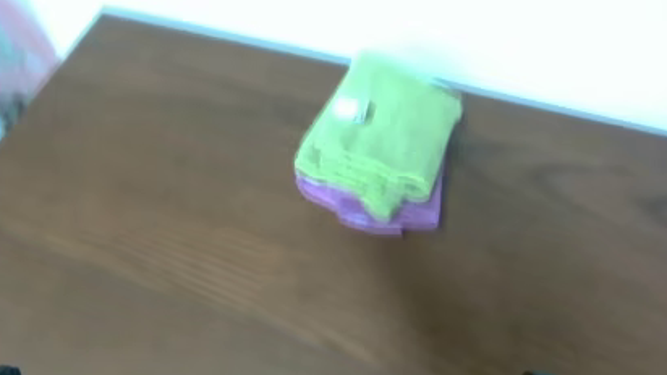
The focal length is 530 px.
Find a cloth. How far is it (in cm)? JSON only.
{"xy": [374, 157], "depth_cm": 47.8}
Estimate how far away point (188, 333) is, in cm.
49.8
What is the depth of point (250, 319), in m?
0.501
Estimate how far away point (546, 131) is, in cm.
58.3
